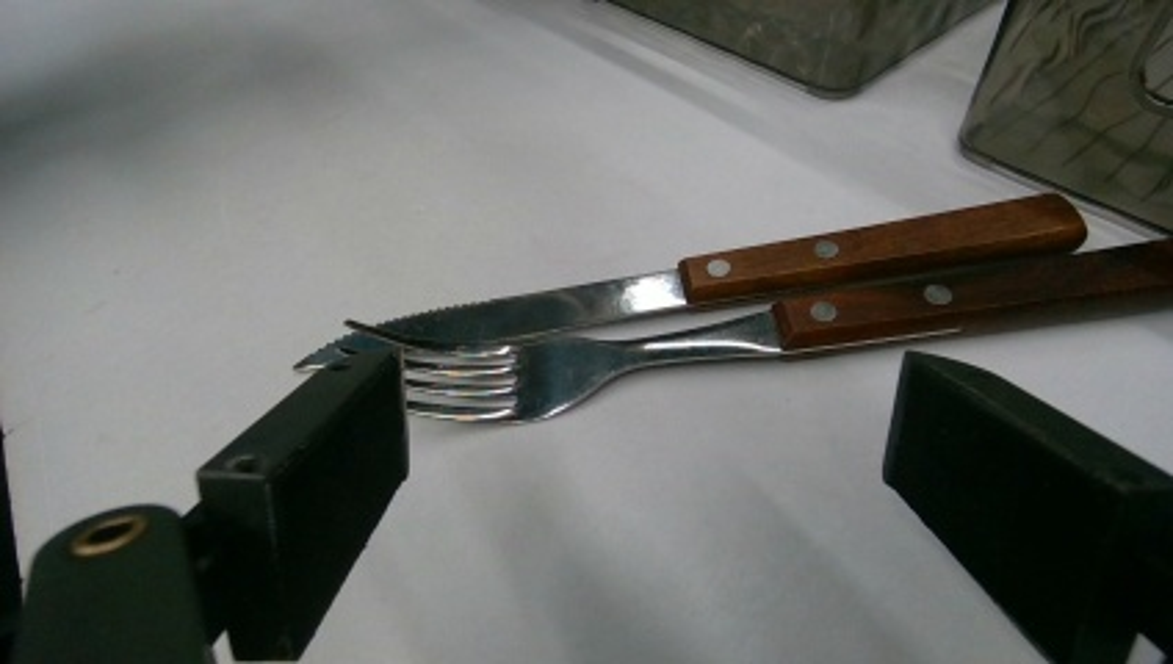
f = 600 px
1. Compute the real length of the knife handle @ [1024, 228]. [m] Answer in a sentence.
The physical length of the knife handle @ [1024, 228] comes to roughly 0.095 metres.
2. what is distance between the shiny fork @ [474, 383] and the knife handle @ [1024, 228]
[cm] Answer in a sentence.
The shiny fork @ [474, 383] and the knife handle @ [1024, 228] are 13.9 centimetres apart.
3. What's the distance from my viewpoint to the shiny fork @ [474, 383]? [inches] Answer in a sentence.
The range from the camera to the shiny fork @ [474, 383] is 6.0 inches.
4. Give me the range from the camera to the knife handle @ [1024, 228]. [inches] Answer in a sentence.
Looking through the camera, the knife handle @ [1024, 228] is about 5.6 inches away.
